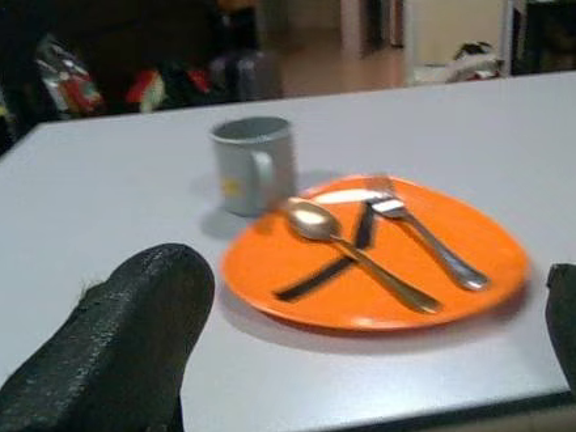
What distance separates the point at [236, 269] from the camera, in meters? 0.397 meters
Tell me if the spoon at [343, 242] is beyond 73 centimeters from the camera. no
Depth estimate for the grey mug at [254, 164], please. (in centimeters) 45.7 centimeters
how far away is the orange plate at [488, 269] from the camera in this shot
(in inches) 14.9 inches
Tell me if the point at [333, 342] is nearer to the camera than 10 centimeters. no
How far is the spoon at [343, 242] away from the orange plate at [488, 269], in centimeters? 11.1 centimeters
